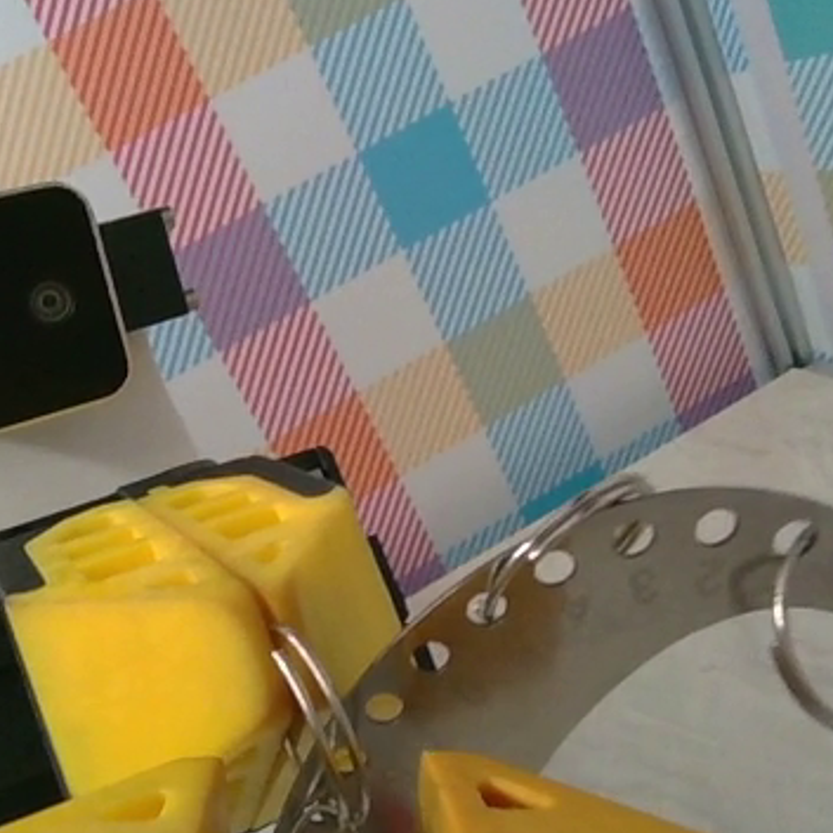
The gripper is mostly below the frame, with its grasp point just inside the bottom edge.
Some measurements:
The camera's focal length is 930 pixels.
Left or right of the claw is the curved metal plate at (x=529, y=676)? Tell me briefly.

Right.

Project the fingertip-to-curved metal plate vector onto the approach axis: how long is it in cm? Tell me briefly.

2.8 centimeters along the approach axis.

